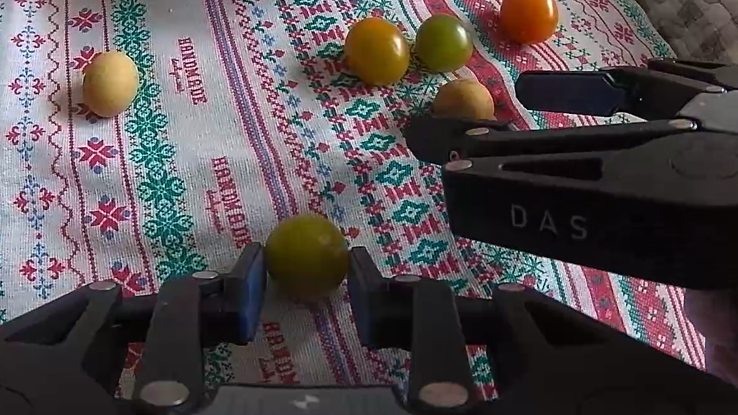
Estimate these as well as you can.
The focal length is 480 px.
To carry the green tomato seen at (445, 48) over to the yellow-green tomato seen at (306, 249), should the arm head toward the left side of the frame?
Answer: yes
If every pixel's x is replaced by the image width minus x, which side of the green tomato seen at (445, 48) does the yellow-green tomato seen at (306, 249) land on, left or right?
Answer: right
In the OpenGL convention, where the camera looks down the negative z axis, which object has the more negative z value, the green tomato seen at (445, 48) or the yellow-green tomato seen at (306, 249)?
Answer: the green tomato
